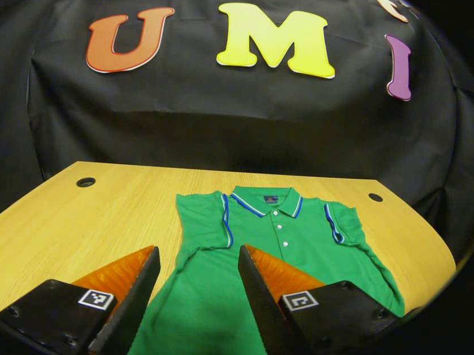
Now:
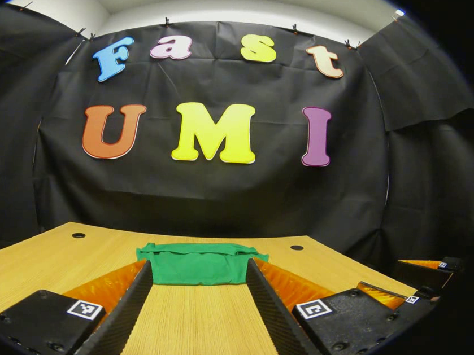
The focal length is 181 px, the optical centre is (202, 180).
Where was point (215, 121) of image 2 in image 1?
[277, 23]
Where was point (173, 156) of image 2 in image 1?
[220, 60]
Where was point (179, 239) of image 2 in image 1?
[233, 175]
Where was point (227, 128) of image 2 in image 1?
[295, 34]
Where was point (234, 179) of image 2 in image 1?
[307, 96]
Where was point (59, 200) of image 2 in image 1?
[63, 134]
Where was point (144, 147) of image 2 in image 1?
[174, 52]
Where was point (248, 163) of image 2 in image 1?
[327, 78]
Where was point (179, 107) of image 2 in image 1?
[222, 7]
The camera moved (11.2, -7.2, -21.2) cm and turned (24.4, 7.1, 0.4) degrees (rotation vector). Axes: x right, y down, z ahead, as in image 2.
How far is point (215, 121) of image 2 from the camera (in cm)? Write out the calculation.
In image 1: (277, 23)
Lens distortion: too large to triangulate
Depth by eye ~ 71.7 cm
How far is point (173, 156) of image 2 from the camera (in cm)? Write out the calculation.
In image 1: (220, 60)
Lens distortion: too large to triangulate
Depth by eye ~ 72.2 cm
